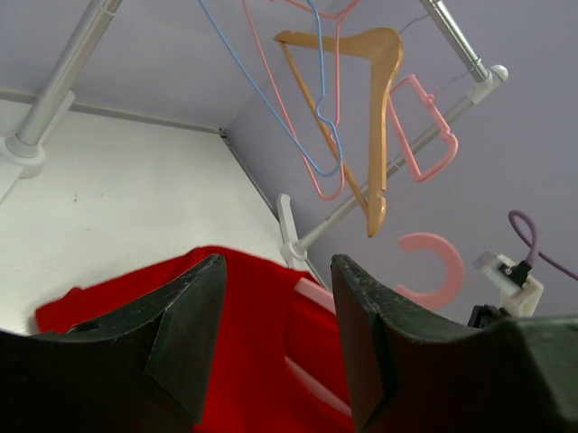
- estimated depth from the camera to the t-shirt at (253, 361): 0.410 meters
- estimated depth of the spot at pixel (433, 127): 0.602 meters
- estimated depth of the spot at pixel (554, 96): 0.608 meters
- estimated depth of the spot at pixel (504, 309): 0.341 meters
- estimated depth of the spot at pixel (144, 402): 0.070 meters
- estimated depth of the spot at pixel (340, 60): 0.829 meters
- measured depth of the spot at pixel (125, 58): 0.635 meters
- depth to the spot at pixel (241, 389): 0.414 meters
